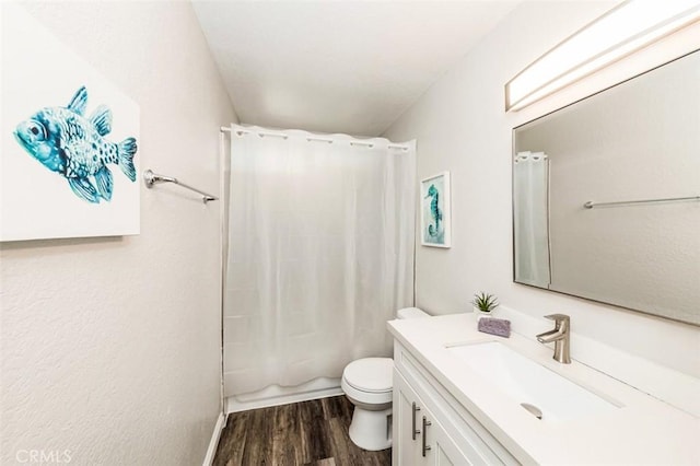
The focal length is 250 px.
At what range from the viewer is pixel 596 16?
0.87 m

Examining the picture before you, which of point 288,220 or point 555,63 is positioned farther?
point 288,220

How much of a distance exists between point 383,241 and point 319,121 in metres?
1.26

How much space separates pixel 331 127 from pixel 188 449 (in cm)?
246

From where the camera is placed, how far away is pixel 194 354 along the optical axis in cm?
122

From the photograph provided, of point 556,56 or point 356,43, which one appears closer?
point 556,56

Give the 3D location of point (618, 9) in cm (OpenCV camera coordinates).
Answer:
(81, -67, 77)

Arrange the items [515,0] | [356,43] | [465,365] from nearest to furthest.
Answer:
[465,365] → [515,0] → [356,43]

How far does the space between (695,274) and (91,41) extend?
1.58 metres

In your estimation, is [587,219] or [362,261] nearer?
[587,219]

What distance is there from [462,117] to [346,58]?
0.77 m

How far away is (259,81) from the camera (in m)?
1.72

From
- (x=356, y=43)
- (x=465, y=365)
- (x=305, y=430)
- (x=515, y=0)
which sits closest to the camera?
(x=465, y=365)

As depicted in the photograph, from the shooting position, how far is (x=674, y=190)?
70 centimetres

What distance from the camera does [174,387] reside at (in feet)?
3.25

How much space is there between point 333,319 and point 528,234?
4.66ft

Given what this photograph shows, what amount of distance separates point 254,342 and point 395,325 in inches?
44.4

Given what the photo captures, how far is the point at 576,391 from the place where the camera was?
0.80 metres

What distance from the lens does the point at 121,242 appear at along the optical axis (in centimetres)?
68

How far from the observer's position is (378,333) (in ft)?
6.68

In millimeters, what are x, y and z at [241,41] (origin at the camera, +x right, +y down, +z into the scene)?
(-583, -1028, 1363)

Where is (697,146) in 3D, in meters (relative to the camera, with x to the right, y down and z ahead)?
(0.91, -0.23, 0.66)

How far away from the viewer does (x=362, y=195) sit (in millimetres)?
1986
